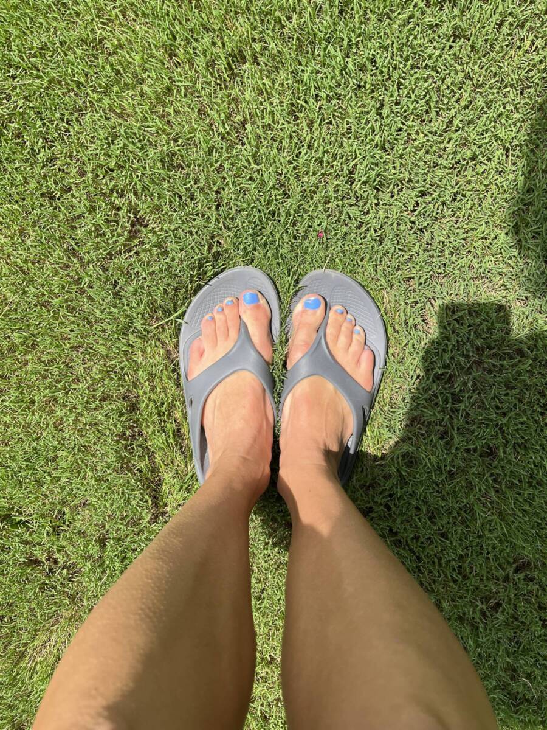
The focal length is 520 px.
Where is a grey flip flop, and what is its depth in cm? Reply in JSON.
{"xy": [231, 358], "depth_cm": 54.8}
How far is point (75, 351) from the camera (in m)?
0.545
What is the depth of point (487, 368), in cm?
51.3
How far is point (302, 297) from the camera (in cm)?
54.8
